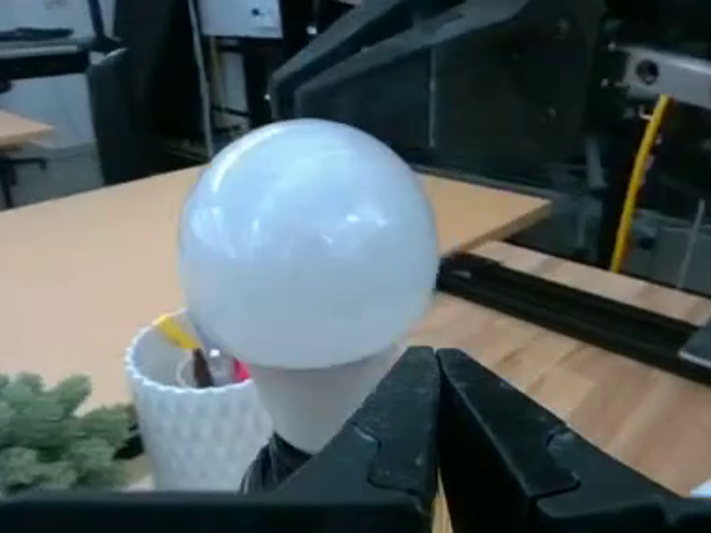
i need the depth for the spot at (493,303)
[centimetres] Tell me briefly. The camera is 71.5 cm from the spot at (493,303).
What's the depth of the spot at (322,408) in this frame, in centimetres? Tell me briefly. Approximately 12.5 cm.
Need depth of the spot at (111,101) from the camera. [centimetres] Tell me briefly. I'd say 171.1 cm.
I'd like the distance from the camera to the spot at (631,316). [centimetres] Tell me briefly. About 65.7 cm.
So how far away from us is the spot at (681,451) in this picture, in centimetres? Tell me briefly. 47.6 cm or so.
